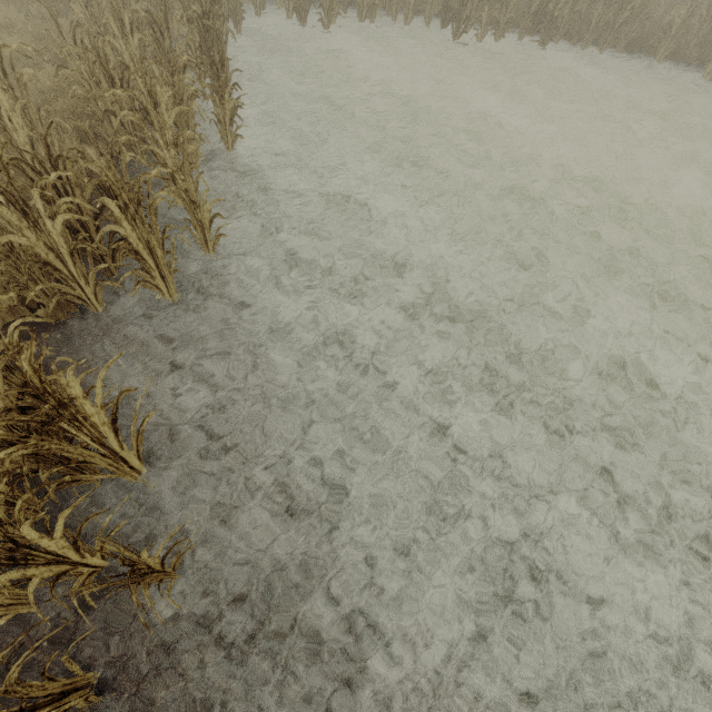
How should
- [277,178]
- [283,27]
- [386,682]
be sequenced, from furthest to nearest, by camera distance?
[283,27] → [277,178] → [386,682]

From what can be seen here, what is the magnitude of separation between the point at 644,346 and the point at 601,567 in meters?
3.53

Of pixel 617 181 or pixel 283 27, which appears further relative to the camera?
pixel 283 27

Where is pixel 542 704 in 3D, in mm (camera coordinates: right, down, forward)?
(1570, 2939, 3000)

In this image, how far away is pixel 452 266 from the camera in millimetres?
5977

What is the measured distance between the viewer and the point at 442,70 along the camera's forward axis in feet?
35.5

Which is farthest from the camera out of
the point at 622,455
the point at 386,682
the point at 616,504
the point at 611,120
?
the point at 611,120

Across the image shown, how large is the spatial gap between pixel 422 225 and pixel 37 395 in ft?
19.4

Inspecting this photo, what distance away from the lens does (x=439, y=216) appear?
674 centimetres

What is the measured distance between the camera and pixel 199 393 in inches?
165

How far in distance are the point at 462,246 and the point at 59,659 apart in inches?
275

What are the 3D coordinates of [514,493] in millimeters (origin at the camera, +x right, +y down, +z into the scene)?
(1772, 1535, 3979)

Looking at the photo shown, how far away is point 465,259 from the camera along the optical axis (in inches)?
241

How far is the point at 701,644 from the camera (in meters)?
3.38

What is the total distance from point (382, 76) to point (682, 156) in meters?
8.36

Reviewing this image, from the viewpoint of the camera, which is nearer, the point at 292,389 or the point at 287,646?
the point at 287,646

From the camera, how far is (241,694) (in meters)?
2.82

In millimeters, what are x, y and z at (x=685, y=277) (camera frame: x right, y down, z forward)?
(6120, -1455, 6605)

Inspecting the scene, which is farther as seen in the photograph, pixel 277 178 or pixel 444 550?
pixel 277 178

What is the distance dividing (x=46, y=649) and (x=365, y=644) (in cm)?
257

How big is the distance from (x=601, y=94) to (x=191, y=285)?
44.2 feet

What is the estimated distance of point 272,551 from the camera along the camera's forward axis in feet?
11.1

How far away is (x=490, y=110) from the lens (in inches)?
383
